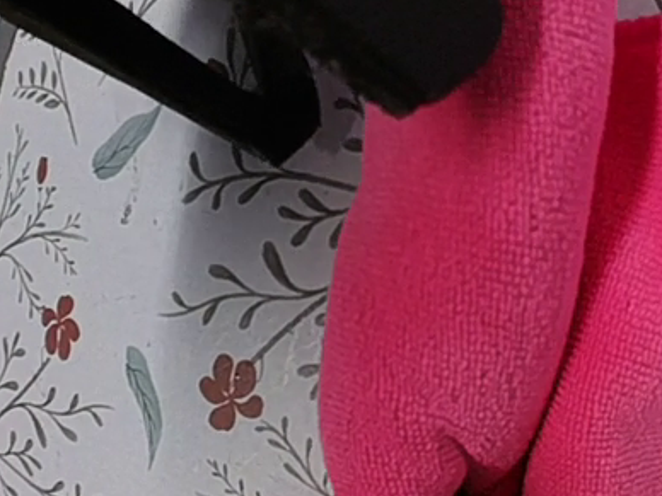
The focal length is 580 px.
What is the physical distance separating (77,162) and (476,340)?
134 millimetres

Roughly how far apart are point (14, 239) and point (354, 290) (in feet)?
0.45

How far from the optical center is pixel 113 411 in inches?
5.87

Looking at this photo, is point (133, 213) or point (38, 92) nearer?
point (133, 213)

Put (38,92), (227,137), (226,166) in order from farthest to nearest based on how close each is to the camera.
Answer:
(38,92) > (226,166) > (227,137)

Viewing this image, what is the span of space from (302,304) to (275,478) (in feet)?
0.14

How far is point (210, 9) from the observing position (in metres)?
0.14

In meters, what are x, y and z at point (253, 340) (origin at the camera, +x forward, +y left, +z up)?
(0.132, 0.018, -0.021)

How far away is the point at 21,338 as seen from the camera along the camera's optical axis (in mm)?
168

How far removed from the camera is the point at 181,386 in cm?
13.9

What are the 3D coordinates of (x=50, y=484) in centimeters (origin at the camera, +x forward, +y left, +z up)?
(16.0, 8.9, -7.5)

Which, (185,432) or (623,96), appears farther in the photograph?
(185,432)

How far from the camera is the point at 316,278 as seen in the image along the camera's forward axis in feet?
0.41

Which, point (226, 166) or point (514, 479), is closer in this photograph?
point (514, 479)

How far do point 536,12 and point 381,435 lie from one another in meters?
0.06

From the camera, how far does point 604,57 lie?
7.0 centimetres

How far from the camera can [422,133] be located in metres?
0.08

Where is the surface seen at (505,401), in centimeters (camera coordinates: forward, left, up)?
(7.4, -2.3, -2.1)

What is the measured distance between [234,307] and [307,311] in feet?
0.06

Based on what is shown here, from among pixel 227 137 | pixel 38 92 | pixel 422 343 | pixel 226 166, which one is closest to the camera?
pixel 422 343

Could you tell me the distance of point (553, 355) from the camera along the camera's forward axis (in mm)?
77

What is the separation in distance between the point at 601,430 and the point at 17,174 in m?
0.18

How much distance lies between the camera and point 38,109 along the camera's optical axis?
0.17 metres
